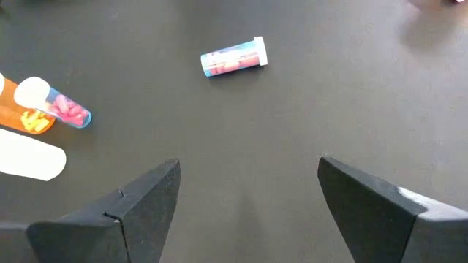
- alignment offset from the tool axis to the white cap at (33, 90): Left 180 mm, then up 18 mm
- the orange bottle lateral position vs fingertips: Left 225 mm
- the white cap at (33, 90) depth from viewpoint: 200 mm
